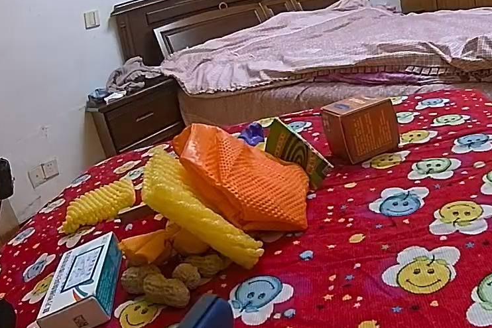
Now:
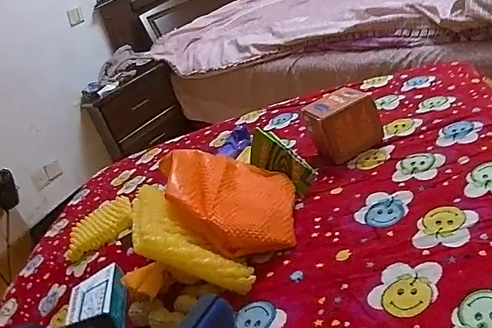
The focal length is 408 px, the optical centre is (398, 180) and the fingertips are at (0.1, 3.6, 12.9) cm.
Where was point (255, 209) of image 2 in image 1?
[270, 187]
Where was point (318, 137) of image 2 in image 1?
[335, 135]
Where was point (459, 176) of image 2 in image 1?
[475, 177]
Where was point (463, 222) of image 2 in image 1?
[480, 214]
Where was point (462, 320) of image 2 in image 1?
[482, 297]
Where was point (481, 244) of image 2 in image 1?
out of view
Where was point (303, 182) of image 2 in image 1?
[317, 173]
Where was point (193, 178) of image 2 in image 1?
[210, 149]
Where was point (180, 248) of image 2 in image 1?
[192, 204]
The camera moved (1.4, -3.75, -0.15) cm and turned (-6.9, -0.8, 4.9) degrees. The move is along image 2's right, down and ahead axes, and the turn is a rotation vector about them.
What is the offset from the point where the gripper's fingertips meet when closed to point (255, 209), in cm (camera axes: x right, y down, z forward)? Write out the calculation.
In image 1: (270, 187)
Lens distortion: small
With the camera's turn undone = (270, 187) rotated by (6.9, 0.8, -4.9) degrees = (275, 149)
Shift in y = 149 - 209 = -60 px
Pixels from centre = 149 - 180 = -31 px
Depth = (focal length * move down - pixels from centre * move ahead) / shift = (408 * (-3.75) - (-31) * (-0.15)) / (-60) = (-1530 - 4.65) / (-60) = -1534.65 / (-60) = 25.6 cm
Right of the camera ≈ -9.3 cm
Down from the camera ≈ 1.9 cm
From the fingertips = (right, down, depth) - fingertips = (-9.3, 1.9, 25.6) - (0.1, 3.6, 12.9) = (-9.4, -1.7, 12.7) cm
Between the fingers? no
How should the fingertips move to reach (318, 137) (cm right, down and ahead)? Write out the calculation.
In image 1: (335, 135)
Lens distortion: small
With the camera's turn undone = (335, 135) rotated by (6.9, 0.8, -4.9) degrees = (334, 90)
Shift in y = 90 - 137 = -47 px
Pixels from centre = 90 - 180 = -90 px
Depth = (focal length * move down - pixels from centre * move ahead) / shift = (408 * (-3.75) - (-90) * (-0.15)) / (-47) = (-1530 - 13.5) / (-47) = -1543.5 / (-47) = 32.8 cm
Right of the camera = (x - centre x) * depth / focal length = (318 - 398) * 32.8 / 408 = -6.4 cm
Down from the camera = (y - centre y) * depth / focal length = (137 - 180) * 32.8 / 408 = -3.5 cm
From the fingertips = (right, down, depth) - fingertips = (-6.4, -3.5, 32.8) - (0.1, 3.6, 12.9) = (-6.5, -7.1, 19.9) cm
Between the fingers? no
